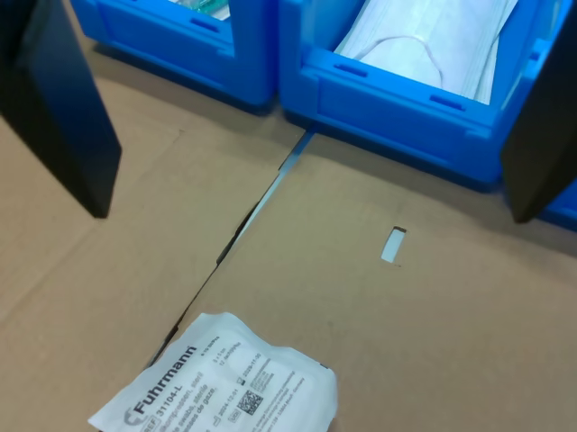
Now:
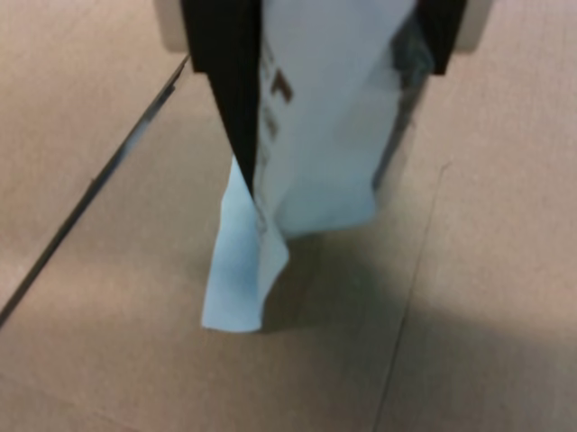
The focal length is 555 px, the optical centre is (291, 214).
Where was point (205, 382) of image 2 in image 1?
out of view
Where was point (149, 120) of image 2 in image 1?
[162, 350]
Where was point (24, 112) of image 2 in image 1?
[100, 340]
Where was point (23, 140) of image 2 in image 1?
[98, 359]
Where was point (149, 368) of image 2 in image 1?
out of view
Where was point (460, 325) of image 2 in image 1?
out of view
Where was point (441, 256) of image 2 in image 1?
out of view
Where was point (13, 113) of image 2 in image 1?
[95, 340]
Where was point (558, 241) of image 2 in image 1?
out of view
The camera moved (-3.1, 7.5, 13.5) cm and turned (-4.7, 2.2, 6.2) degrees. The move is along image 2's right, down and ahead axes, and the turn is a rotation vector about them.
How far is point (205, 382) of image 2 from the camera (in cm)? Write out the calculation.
In image 1: out of view, so can't triangulate
Depth ≈ 10.4 cm
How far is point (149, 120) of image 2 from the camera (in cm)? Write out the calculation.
In image 1: (162, 350)
Lens distortion: small
With the camera's turn undone = (162, 350) rotated by (4.7, -2.2, -6.2) degrees = (155, 318)
Parallax in y = 318 − 120 = 198 px
Pixels from centre = 318 − 214 = 104 px
Depth = (focal length × move down − pixels from centre × move ahead) ÷ parallax = (555 × 7.5 − 104 × 13.5) ÷ 198 = (4162.5 − 1404) ÷ 198 = 2758.5 ÷ 198 = 13.9 cm
